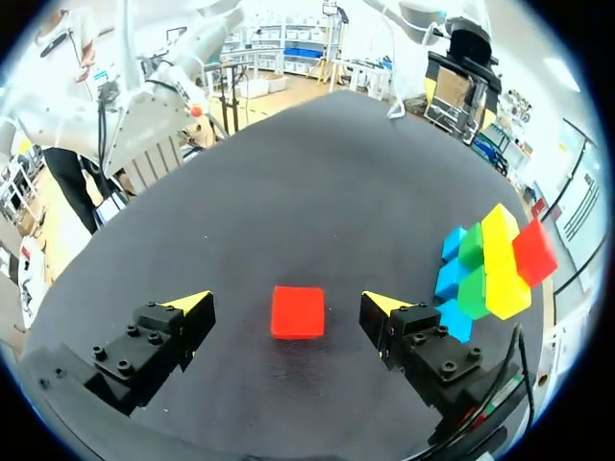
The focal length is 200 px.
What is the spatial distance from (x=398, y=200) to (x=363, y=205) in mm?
51

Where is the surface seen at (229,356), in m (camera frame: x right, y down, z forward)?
(-0.044, 0.090, 0.111)

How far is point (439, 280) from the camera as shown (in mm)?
150

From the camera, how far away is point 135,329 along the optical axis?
0.166ft

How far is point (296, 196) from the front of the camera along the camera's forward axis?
0.21 meters

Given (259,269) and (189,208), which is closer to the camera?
(259,269)

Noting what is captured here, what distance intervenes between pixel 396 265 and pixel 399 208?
2.97 inches

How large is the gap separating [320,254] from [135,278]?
0.17 m

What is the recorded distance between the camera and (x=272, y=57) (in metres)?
3.67

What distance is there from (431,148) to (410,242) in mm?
287

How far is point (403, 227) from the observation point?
0.629 ft

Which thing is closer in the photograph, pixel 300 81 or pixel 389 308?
pixel 389 308

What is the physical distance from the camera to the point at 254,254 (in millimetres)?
162

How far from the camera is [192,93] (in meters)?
0.37

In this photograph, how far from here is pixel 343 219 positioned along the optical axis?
0.630 feet

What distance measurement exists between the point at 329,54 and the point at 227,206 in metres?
4.63

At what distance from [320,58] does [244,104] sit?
2403 mm

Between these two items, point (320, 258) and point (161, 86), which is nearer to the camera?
point (320, 258)

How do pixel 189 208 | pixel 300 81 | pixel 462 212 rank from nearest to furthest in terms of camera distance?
pixel 189 208
pixel 462 212
pixel 300 81

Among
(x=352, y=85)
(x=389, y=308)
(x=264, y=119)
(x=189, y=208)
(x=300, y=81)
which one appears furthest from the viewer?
(x=300, y=81)

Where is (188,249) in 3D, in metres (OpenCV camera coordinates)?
(-0.092, 0.022, 0.159)

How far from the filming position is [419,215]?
0.20 metres

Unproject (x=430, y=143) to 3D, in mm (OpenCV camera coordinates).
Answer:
(295, -176, 347)
